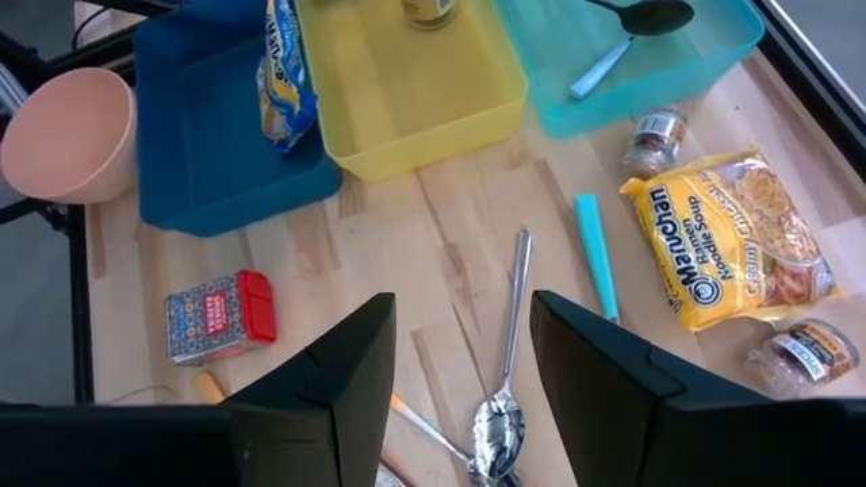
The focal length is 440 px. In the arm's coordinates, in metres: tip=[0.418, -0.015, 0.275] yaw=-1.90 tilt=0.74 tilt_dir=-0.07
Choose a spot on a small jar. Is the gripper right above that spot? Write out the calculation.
Small jar: at (809, 353)
Where the gripper would land: (521, 374)
Error right in the image: about 0.199 m
Error up in the image: about 0.010 m
Image right, in the arm's axes = (cos(yaw), sin(yaw)) = (cos(-1.90), sin(-1.90)) = (-0.323, -0.946)
Image up, in the arm's axes = (-sin(yaw), cos(yaw)) = (0.946, -0.323)
Move = error right * image right + error up * image up = 0.199 * (-0.323, -0.946) + 0.010 * (0.946, -0.323) = (-0.055, -0.191) m
Goal = tip + move = (0.418, -0.015) + (-0.055, -0.191) = (0.363, -0.206) m
Distance to move = sqrt((-0.055)^2 + (-0.191)^2) = 0.199 m
Lined up (within 0.02 m)? 0.199 >= 0.02, so no
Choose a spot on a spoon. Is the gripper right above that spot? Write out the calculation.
Spoon: at (501, 424)
Where the gripper would land: (521, 374)
Error right in the image: about -0.017 m
Error up in the image: about -0.037 m
Image right, in the arm's axes = (cos(yaw), sin(yaw)) = (cos(-1.90), sin(-1.90)) = (-0.323, -0.946)
Image up, in the arm's axes = (-sin(yaw), cos(yaw)) = (0.946, -0.323)
Move = error right * image right + error up * image up = -0.017 * (-0.323, -0.946) + (-0.037) * (0.946, -0.323) = (-0.030, 0.028) m
Goal = tip + move = (0.418, -0.015) + (-0.030, 0.028) = (0.388, 0.013) m
Distance to move = sqrt((-0.030)^2 + 0.028^2) = 0.041 m
Lined up (within 0.02 m)? 0.041 >= 0.02, so no
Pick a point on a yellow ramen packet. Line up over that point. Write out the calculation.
Yellow ramen packet: at (744, 268)
Where the gripper would land: (521, 374)
Error right in the image: about 0.169 m
Error up in the image: about 0.071 m
Image right, in the arm's axes = (cos(yaw), sin(yaw)) = (cos(-1.90), sin(-1.90)) = (-0.323, -0.946)
Image up, in the arm's axes = (-sin(yaw), cos(yaw)) = (0.946, -0.323)
Move = error right * image right + error up * image up = 0.169 * (-0.323, -0.946) + 0.071 * (0.946, -0.323) = (0.013, -0.183) m
Goal = tip + move = (0.418, -0.015) + (0.013, -0.183) = (0.431, -0.198) m
Distance to move = sqrt(0.013^2 + (-0.183)^2) = 0.183 m
Lined up already (within 0.02 m)? 0.183 >= 0.02, so no
